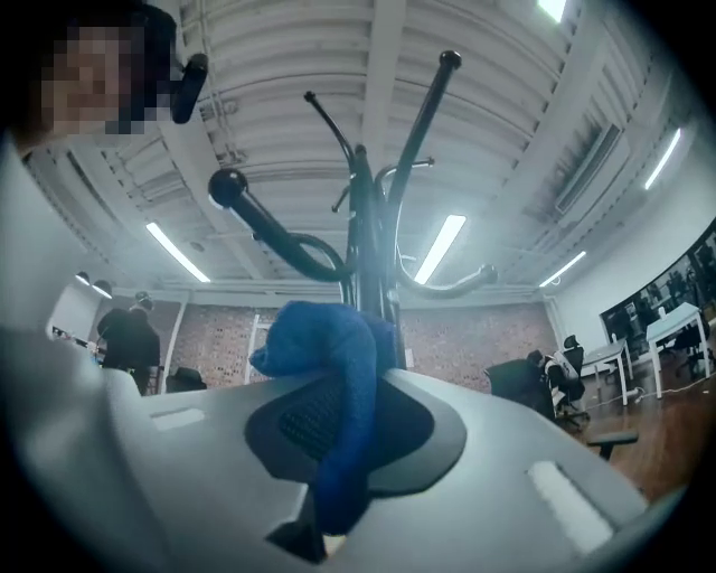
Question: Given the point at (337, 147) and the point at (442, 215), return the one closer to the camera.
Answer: point at (337, 147)

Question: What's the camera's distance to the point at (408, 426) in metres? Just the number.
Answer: 0.07

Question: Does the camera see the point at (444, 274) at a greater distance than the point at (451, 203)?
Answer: yes

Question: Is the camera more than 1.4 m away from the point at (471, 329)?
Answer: yes

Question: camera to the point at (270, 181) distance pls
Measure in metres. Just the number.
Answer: 1.49

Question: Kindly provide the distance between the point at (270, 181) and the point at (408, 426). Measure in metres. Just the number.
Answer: 2.08

